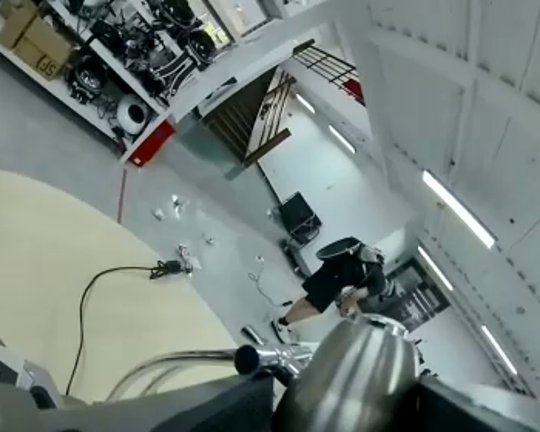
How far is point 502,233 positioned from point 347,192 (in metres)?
3.267

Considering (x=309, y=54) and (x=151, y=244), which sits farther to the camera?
(x=309, y=54)

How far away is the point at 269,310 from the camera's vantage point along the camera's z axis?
2.695 metres

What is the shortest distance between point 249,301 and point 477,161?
9.845 feet

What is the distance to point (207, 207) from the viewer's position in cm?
315.6

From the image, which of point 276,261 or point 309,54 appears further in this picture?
point 309,54

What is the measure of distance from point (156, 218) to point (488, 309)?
18.815 ft

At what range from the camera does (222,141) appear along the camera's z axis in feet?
17.739

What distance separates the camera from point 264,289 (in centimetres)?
299.2

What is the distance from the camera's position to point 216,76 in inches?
90.65

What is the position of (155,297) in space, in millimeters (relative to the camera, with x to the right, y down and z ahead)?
(-300, 190, 580)

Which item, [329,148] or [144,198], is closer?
[144,198]

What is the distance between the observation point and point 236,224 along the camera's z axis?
360.3 centimetres

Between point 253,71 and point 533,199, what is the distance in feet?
15.251

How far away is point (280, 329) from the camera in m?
2.582

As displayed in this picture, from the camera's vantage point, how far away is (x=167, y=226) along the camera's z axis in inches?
87.60

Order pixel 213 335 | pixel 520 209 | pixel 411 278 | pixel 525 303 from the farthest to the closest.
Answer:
pixel 411 278, pixel 525 303, pixel 520 209, pixel 213 335

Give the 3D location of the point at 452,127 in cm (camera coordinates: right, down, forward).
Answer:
(193.9, -111.9, 207.2)

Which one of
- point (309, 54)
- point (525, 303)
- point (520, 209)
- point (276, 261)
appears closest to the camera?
point (520, 209)

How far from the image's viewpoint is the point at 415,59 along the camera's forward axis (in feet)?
5.800

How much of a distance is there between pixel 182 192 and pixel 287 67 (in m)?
5.304

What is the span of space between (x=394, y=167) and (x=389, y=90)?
1589 mm

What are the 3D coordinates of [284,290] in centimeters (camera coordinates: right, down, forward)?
(19.1, 114.2, 350.6)
